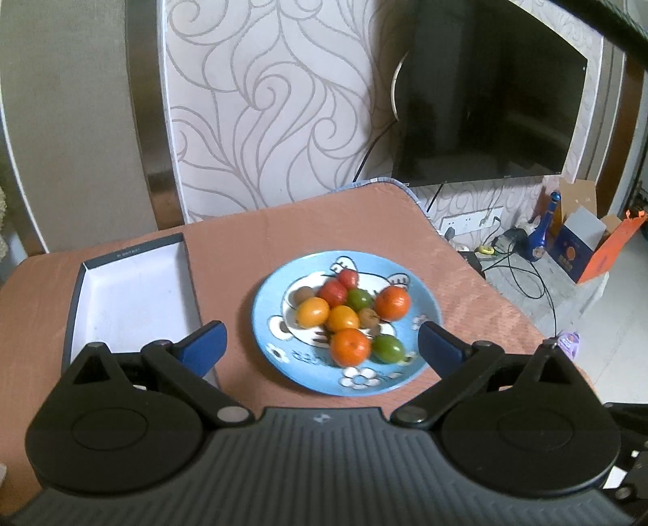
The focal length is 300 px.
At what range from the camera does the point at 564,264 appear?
1003 mm

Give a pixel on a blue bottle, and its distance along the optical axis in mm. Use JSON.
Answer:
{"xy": [541, 239], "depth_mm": 994}

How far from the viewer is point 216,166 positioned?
22.34 inches

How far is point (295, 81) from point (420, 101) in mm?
261

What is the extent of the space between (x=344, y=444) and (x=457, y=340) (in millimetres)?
77

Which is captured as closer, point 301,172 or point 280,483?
point 280,483

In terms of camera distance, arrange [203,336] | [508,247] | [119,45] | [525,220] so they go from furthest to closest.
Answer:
[525,220], [508,247], [119,45], [203,336]

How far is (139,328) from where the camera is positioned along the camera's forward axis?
12.23 inches

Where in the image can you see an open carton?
(587, 251)

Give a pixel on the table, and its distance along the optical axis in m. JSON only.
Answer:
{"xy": [324, 219], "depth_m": 0.522}

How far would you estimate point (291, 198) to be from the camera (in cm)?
68.0

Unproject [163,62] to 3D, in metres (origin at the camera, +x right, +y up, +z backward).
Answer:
(-0.272, 0.324, -0.385)

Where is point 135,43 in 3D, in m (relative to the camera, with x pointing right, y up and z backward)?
(-0.295, 0.331, -0.318)

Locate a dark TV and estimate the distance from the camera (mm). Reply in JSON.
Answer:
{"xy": [486, 101], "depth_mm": 613}

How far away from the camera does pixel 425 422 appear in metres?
0.056

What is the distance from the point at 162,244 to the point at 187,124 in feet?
0.824

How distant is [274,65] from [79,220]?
483mm

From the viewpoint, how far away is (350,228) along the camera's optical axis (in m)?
0.503

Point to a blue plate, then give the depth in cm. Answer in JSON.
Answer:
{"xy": [421, 291], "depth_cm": 34.6}

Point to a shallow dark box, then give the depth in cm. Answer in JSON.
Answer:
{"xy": [134, 300], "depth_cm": 34.5}

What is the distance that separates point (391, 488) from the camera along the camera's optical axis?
1.50 inches

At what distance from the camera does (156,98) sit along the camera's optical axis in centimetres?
38.8

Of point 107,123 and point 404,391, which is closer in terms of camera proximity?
point 404,391
